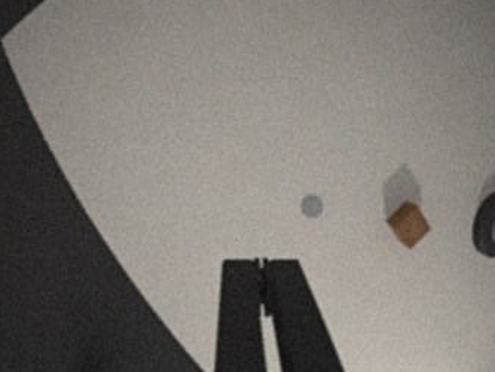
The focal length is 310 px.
Say whether the block is less than 0.3 m from the pincer tips. Yes or no?
Answer:
Yes
Is the pointing axis of your fingers within 0.03 m of the coin? Yes or no?
Answer:
No
To grab the point at (467, 201), do I steer left or right?
Answer:
Looks like right.
The point at (467, 201): how far in front of the fingers, along the direction the hand points in meters?
Answer:
About 0.197 m, forward only.
Depth to the coin, please. Answer in meters.
Answer:
0.303 m from the camera.
